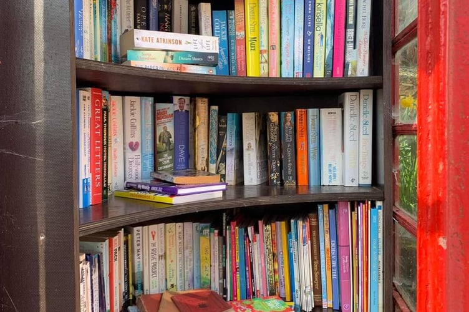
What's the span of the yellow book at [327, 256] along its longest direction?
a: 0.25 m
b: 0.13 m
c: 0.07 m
a

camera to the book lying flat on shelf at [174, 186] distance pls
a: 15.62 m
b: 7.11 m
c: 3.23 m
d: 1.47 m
d

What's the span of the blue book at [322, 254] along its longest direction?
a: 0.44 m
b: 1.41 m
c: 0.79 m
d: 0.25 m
d

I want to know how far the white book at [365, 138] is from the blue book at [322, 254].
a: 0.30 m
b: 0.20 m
a

